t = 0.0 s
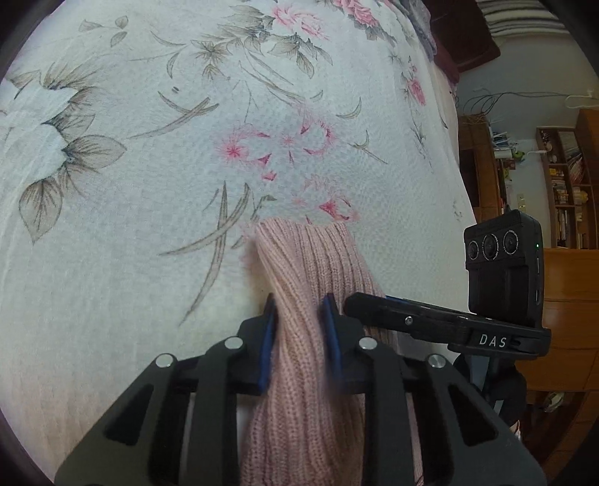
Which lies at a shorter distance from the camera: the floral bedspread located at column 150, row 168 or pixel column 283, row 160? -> the floral bedspread located at column 150, row 168
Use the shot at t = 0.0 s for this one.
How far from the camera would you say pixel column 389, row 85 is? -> 29.6 centimeters
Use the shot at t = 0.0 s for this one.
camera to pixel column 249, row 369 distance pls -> 7.0 centimeters
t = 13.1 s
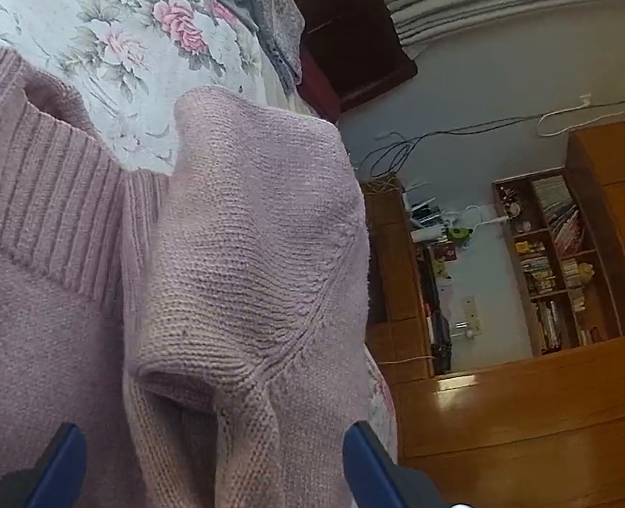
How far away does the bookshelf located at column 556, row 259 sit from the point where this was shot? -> 248.1 centimeters
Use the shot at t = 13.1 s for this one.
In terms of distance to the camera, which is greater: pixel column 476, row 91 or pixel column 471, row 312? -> pixel column 471, row 312
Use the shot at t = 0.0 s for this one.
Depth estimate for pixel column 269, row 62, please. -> 17.2 centimeters
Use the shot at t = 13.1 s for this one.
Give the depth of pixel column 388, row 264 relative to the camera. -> 243.2 centimeters
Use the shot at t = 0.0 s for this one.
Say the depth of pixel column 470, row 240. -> 17.7 centimeters
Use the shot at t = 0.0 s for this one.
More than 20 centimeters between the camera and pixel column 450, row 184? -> yes
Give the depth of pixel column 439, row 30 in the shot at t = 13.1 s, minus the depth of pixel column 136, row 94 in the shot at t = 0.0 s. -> 156.1 centimeters
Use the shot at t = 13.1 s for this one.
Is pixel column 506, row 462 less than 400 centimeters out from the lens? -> yes
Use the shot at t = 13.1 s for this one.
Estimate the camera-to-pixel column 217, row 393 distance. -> 11.9 centimeters
